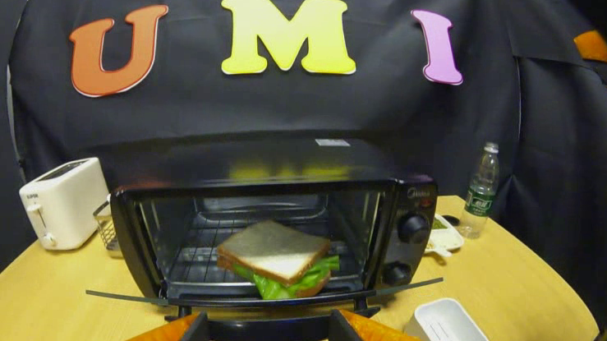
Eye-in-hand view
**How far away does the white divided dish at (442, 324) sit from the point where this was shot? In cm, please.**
24.0 centimeters.

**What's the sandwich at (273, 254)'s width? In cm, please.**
13.4 centimeters.

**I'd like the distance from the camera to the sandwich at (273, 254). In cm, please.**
28.4 centimeters.

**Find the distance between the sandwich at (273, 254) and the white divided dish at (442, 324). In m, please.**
0.235 meters.

